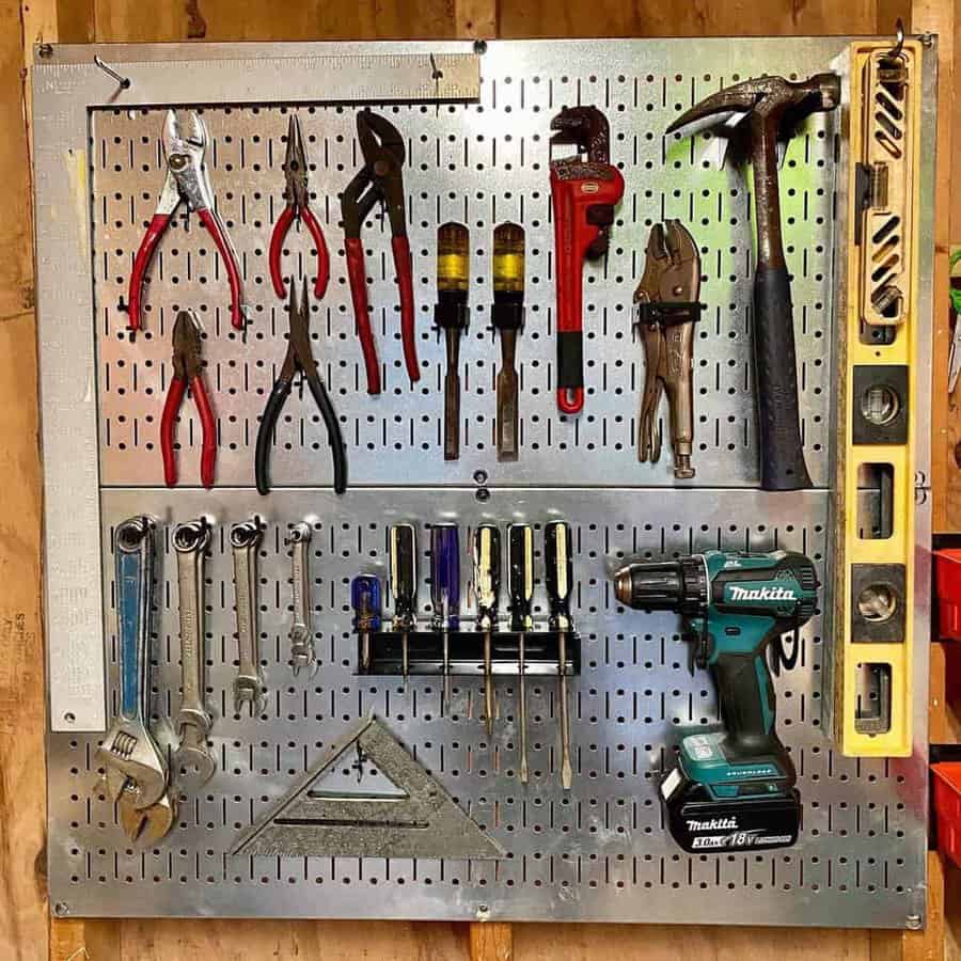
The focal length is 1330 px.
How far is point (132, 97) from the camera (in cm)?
119.1
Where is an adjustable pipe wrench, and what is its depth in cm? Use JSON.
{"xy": [578, 242], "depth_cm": 117.0}
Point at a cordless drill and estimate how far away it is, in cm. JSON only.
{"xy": [735, 654], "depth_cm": 115.9}
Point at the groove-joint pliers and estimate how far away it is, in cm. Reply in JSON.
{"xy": [353, 217], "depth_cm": 118.0}
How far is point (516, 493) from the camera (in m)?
1.200
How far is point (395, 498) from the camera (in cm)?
120.4
